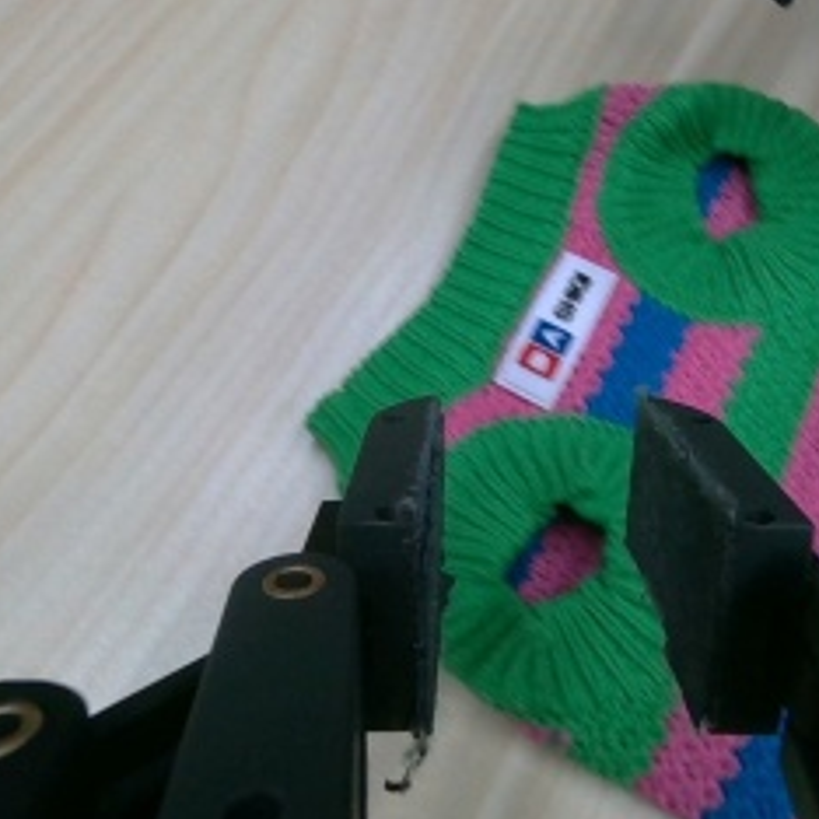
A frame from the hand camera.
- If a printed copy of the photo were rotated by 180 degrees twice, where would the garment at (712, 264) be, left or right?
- Right
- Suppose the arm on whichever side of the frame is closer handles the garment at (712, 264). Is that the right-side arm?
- Yes
